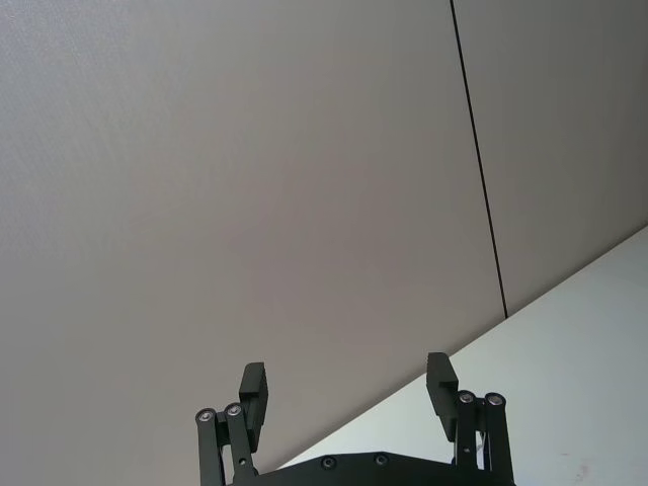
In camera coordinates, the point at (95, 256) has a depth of 328 mm.
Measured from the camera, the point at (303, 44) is 364 mm away.
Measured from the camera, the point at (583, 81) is 508 mm away.
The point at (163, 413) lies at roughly 375 mm from the camera.
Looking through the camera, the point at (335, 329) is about 432 mm away.
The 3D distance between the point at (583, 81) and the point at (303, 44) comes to 382 mm.
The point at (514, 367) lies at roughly 437 mm from the camera.
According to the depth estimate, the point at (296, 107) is 372 mm from the camera.
